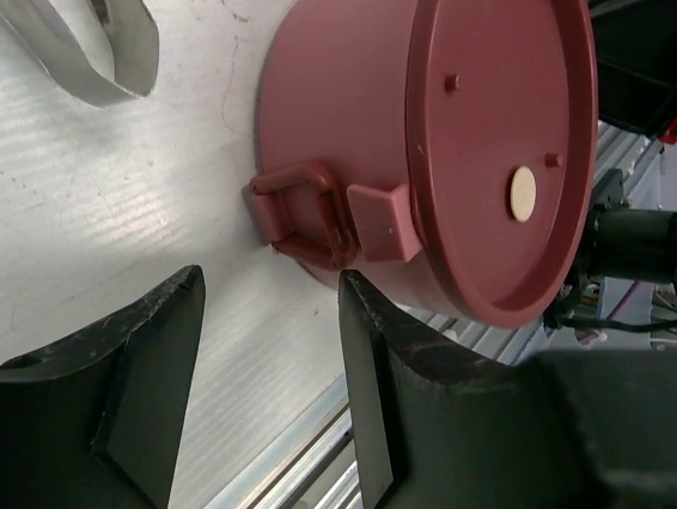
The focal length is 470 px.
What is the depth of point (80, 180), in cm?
13.2
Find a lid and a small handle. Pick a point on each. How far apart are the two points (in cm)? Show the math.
Lid: pixel (501, 74), depth ≈ 17.0 cm
Small handle: pixel (267, 186), depth ≈ 15.9 cm
Offset across the image ≈ 9.5 cm
Depth offset = 17.0 - 15.9 = 1.1 cm
Straight-line distance = sqrt(offset across the image^2 + depth offset^2) = sqrt(9.5^2 + 1.1^2) = 9.6 cm
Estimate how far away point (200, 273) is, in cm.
14.6
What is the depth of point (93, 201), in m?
0.136
